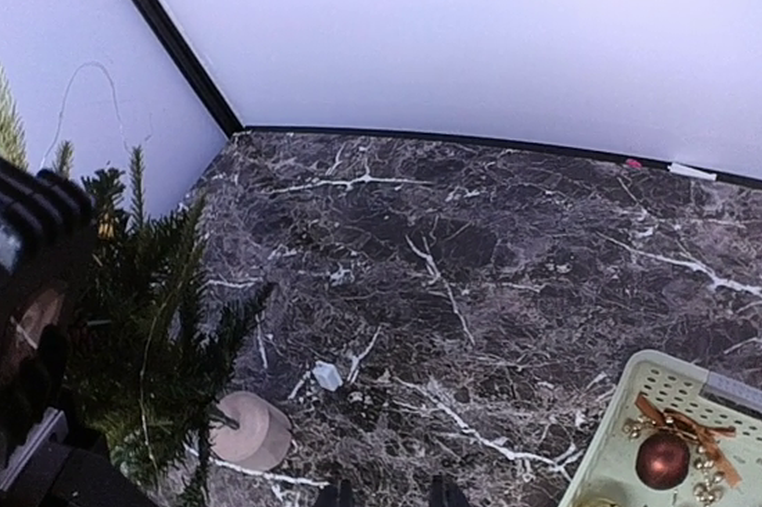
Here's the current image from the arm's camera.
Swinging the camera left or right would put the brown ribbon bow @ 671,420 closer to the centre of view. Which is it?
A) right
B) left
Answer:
A
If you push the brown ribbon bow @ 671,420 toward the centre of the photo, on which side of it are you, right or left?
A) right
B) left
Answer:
A
